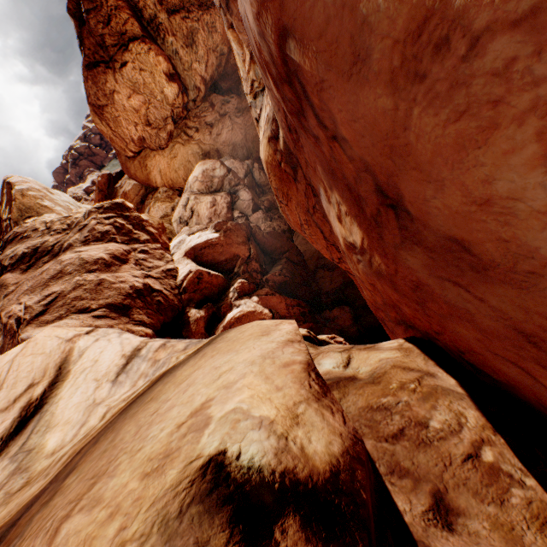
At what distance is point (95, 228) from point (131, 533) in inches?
925

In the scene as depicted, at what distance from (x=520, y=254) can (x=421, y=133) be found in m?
1.61

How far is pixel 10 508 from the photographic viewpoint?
3211 mm

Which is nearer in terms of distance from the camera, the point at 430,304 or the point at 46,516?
the point at 46,516

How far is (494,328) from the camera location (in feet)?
12.8

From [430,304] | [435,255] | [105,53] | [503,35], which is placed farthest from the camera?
[105,53]

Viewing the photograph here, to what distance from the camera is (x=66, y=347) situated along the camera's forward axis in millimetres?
5738

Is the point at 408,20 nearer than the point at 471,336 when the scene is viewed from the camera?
Yes

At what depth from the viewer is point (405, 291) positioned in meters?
5.56

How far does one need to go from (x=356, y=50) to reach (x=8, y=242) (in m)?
28.5

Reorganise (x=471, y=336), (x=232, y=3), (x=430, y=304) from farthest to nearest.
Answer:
(x=232, y=3)
(x=430, y=304)
(x=471, y=336)

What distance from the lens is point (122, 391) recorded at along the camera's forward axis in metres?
4.56

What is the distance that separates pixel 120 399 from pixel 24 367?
2747mm

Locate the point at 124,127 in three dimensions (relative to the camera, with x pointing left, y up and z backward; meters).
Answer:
(17.79, 17.38, -32.62)

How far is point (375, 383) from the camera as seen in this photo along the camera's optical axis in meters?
5.53

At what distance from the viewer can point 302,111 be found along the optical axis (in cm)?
496

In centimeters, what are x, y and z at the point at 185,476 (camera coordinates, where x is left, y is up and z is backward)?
(64, -147, -198)

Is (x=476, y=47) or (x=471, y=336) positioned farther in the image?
(x=471, y=336)

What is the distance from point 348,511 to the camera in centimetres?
197

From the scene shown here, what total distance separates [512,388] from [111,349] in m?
7.45

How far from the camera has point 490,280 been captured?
3.55m

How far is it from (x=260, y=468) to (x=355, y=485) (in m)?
0.80

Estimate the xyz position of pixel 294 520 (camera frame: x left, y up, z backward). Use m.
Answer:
(-0.13, -1.56, -1.73)
